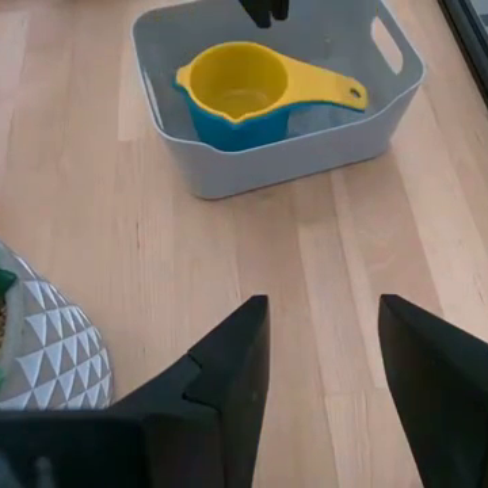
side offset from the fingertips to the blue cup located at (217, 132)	left: 2.4 in
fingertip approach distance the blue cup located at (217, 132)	9.4 in
